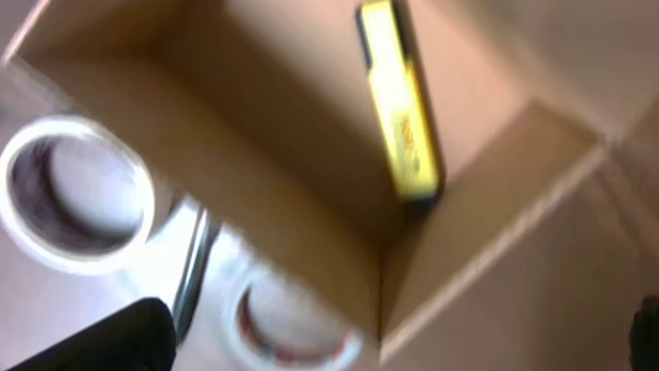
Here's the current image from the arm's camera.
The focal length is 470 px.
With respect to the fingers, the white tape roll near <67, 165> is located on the left.
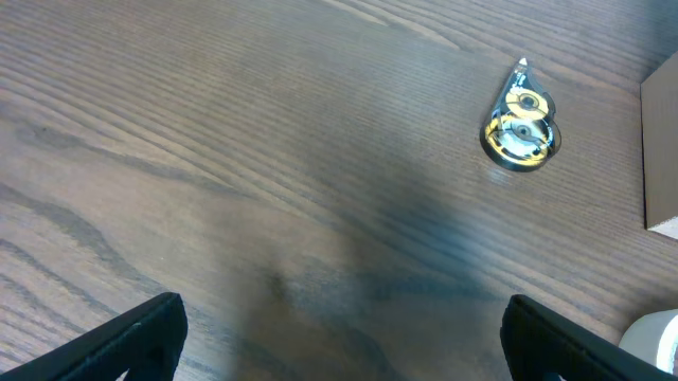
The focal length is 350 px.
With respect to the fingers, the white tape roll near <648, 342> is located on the right.
